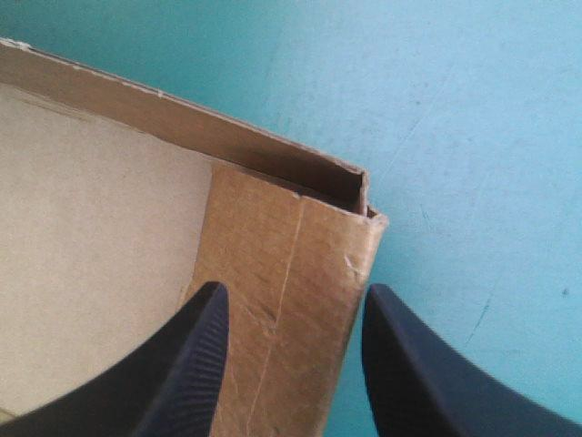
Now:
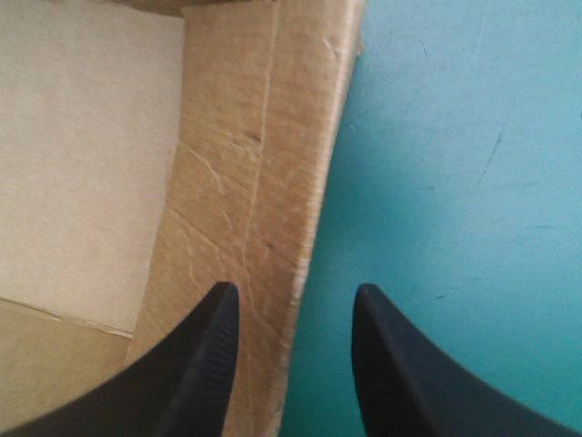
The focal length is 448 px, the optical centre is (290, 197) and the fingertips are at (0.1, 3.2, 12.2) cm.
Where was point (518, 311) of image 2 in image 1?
out of view
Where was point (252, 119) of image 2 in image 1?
[269, 296]
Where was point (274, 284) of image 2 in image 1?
out of view
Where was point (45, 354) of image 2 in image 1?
out of view
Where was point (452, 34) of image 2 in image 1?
[449, 201]
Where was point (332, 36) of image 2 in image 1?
[352, 256]
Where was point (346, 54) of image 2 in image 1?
[365, 274]
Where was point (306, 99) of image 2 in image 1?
[324, 304]
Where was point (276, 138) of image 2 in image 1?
[292, 326]
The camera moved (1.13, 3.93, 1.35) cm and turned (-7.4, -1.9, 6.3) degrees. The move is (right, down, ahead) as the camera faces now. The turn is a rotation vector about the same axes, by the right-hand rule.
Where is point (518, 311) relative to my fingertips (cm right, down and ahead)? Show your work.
Match in image 1: out of view, so can't triangulate
Depth by eye ~ 22.0 cm
Right of the camera = (x - centre x) * depth / focal length = (518 - 290) * 22.0 / 448 = 11.2 cm
Down from the camera = (y - centre y) * depth / focal length = (311 - 197) * 22.0 / 448 = 5.6 cm
From the fingertips = (right, down, depth) - fingertips = (11.2, 5.6, 22.0) - (0.1, 3.2, 12.2) = (11.1, 2.4, 9.8) cm
If I closed now, would that point be between the fingertips? no
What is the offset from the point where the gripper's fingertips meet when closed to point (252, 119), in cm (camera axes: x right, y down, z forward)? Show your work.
Match in image 1: (269, 296)
Lens distortion: small
With the camera's turn undone = (269, 296) rotated by (7.4, 1.9, -6.3) degrees = (292, 238)
Parallax in y = 238 - 119 = 119 px
Pixels from centre = 238 - 197 = 41 px
Depth = (focal length * move down - pixels from centre * move ahead) / parallax = (448 * 3.93 - 41 * 1.35) / 119 = (1760.64 - 55.35) / 119 = 1705.29 / 119 = 14.3 cm
Right of the camera = (x - centre x) * depth / focal length = (252 - 290) * 14.3 / 448 = -1.2 cm
Down from the camera = (y - centre y) * depth / focal length = (119 - 197) * 14.3 / 448 = -2.5 cm
From the fingertips = (right, down, depth) - fingertips = (-1.2, -2.5, 14.3) - (0.1, 3.2, 12.2) = (-1.3, -5.7, 2.1) cm
If I closed now, would that point be between the fingertips? no
